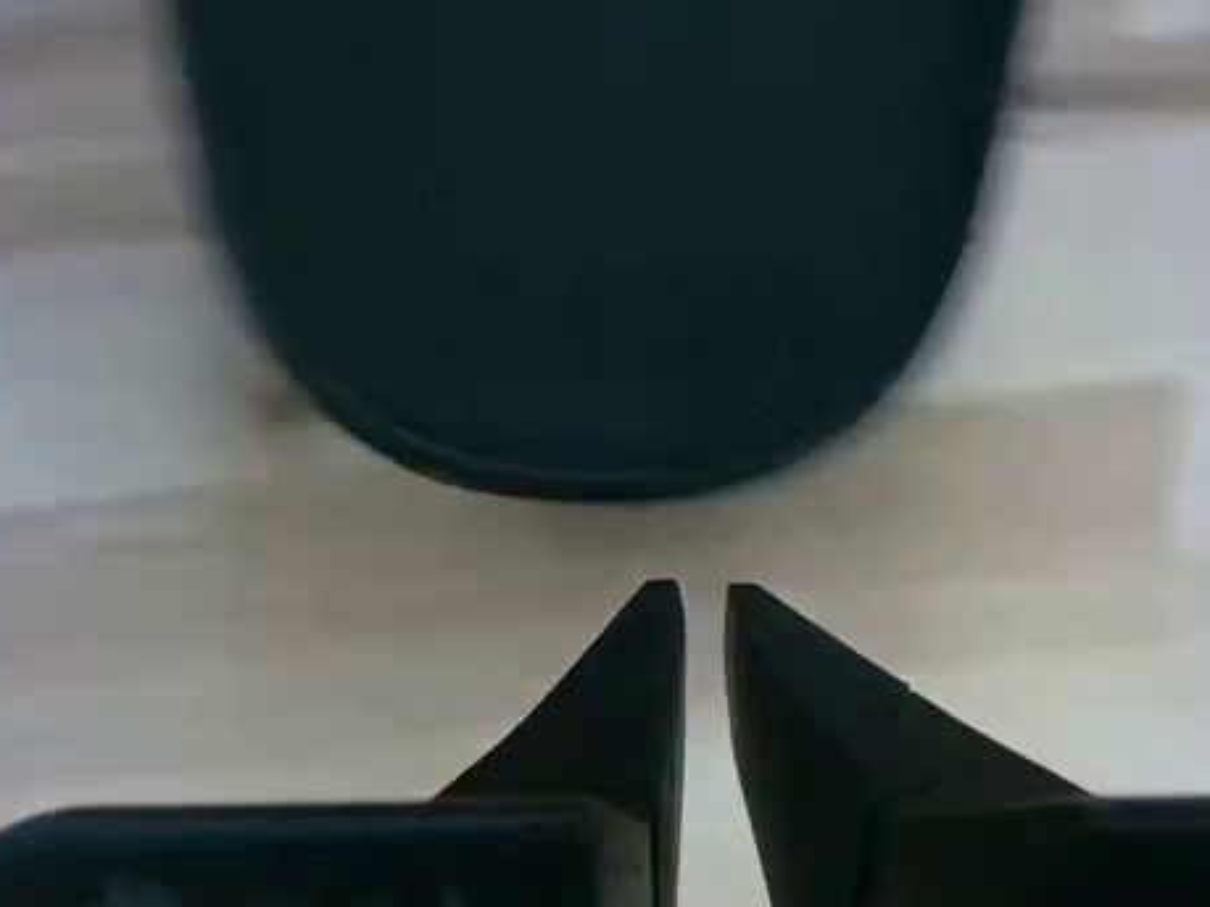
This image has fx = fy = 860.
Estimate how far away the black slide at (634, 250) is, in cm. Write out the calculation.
Physical size: about 9.6 cm
Edges: (228, 250), (963, 250)
Size in the image = 963 - 228 = 735 px
Depth = focal length * physical size / size in the image = 860 * 9.6 / 735 = 11.2 cm
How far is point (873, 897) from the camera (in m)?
0.063
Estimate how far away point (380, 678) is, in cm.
13.1
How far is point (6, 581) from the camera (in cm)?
12.1
